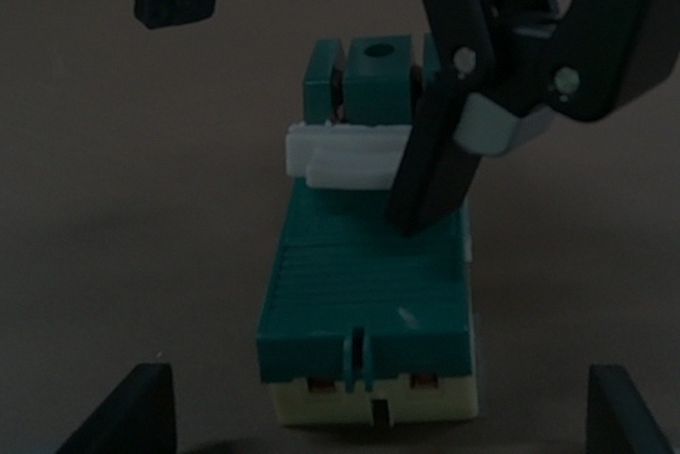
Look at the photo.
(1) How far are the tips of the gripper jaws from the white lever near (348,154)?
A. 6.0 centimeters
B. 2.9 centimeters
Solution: A
